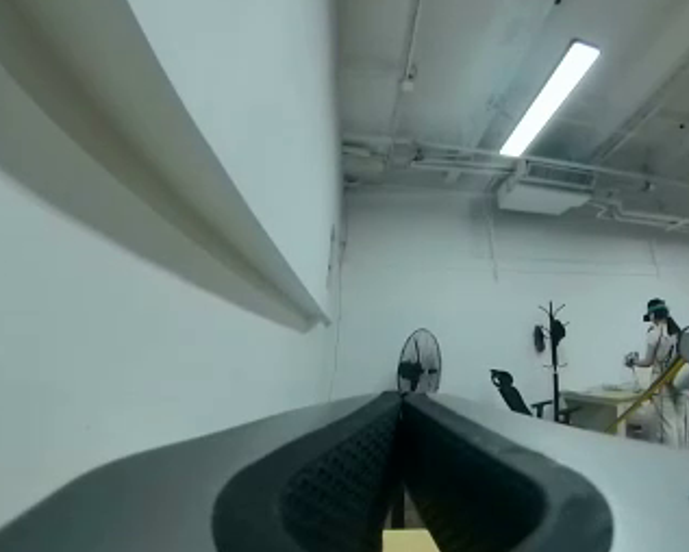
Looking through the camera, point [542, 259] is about 11.6 feet away.
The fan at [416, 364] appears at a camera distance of 9.9 feet.
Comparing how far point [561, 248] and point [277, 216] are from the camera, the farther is point [561, 248].
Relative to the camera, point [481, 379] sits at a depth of 10.6 feet.
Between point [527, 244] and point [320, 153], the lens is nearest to point [320, 153].
